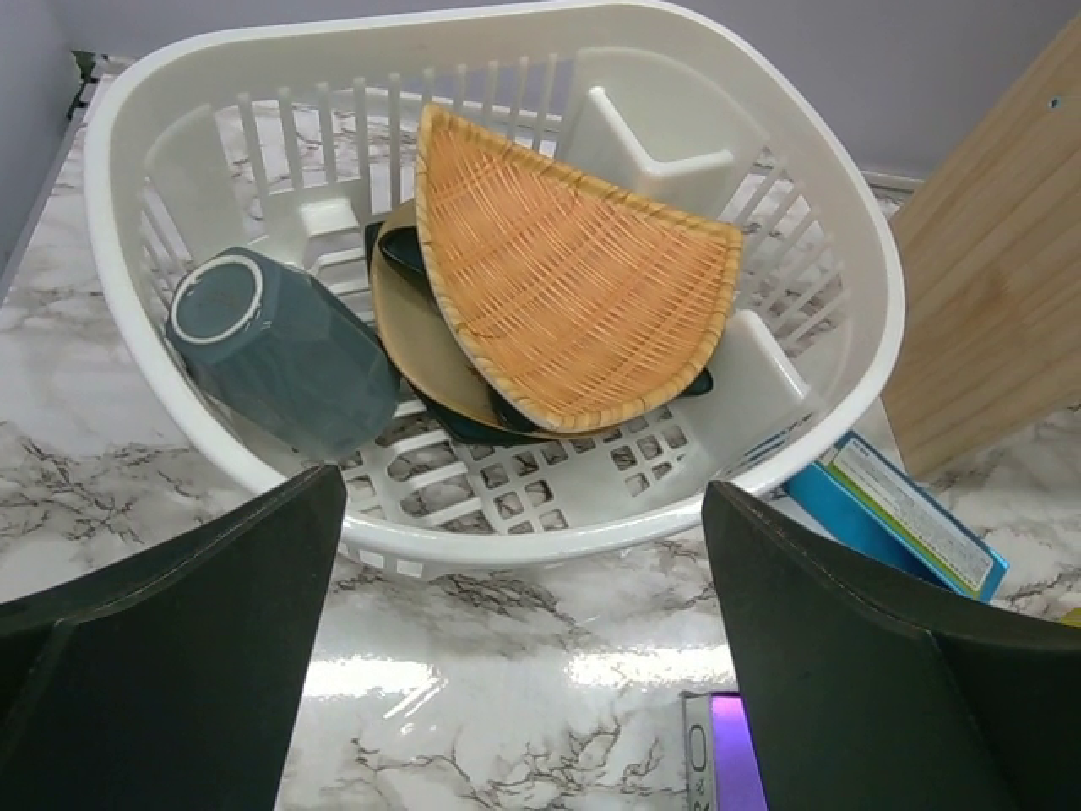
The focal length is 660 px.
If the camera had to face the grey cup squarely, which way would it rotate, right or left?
Left
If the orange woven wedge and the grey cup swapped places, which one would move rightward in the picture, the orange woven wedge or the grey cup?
The grey cup
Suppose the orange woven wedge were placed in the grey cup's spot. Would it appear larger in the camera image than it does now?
Yes
